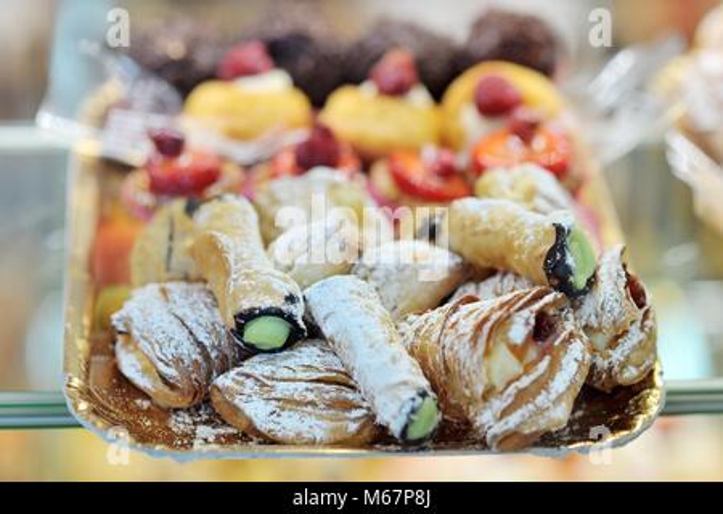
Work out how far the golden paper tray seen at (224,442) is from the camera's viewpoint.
About 63.0 cm

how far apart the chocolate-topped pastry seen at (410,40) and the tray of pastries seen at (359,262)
About 25.6 cm

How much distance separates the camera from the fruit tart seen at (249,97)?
About 86.4 cm

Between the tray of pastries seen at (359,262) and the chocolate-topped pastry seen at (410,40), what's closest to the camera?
The tray of pastries

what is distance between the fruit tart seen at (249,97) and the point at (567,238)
About 26.7 cm

